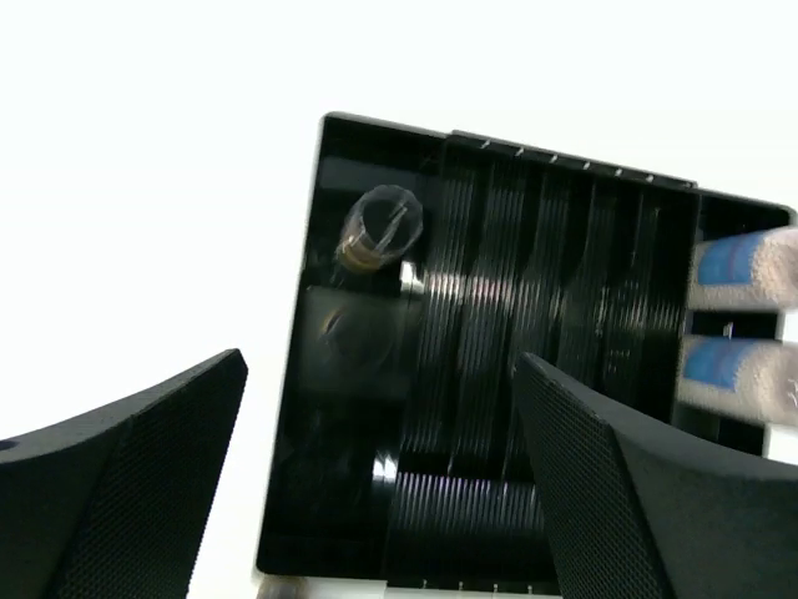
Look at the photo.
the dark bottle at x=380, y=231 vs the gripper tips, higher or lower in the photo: higher
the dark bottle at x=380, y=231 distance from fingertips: 5.5 inches
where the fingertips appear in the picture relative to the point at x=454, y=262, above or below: below
